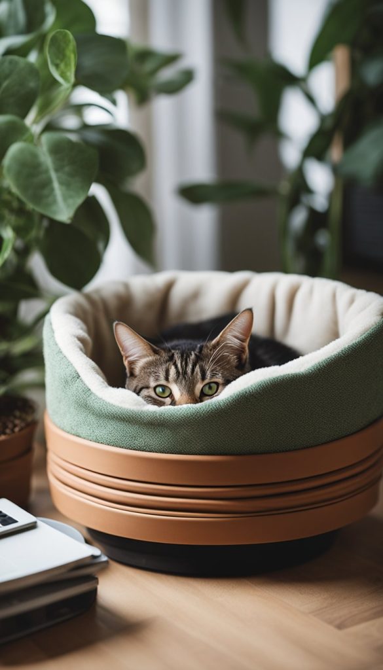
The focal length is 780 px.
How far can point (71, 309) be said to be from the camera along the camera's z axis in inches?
56.2

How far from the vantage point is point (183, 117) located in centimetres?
240

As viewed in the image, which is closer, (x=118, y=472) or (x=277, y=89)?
(x=118, y=472)

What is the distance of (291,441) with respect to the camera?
3.71 ft

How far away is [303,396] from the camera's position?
1.12m

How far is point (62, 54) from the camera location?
4.29 feet

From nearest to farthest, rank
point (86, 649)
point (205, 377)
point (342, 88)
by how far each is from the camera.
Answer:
point (86, 649) → point (205, 377) → point (342, 88)

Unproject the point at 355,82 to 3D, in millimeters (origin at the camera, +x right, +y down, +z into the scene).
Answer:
(443, -684, 2102)

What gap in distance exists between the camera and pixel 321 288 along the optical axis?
149 centimetres

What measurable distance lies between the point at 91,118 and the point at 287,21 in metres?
0.76

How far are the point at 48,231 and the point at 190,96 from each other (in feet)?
3.56

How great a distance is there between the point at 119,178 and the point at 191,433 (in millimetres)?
676

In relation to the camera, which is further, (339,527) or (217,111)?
(217,111)

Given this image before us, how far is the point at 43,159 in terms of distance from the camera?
1.30m

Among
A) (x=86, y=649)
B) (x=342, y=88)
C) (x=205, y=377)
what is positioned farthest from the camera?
(x=342, y=88)

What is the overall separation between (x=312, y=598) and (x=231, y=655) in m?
0.19

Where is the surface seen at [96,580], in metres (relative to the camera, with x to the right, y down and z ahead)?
(-0.14, 0.35, 1.11)

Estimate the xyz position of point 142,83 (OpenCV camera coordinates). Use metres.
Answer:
(-0.11, -0.57, 1.76)

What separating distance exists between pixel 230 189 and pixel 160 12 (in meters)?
0.64

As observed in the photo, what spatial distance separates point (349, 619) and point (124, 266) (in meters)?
1.47

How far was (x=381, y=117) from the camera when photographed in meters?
2.13

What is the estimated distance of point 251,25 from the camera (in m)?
2.46

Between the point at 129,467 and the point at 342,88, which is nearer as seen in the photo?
the point at 129,467
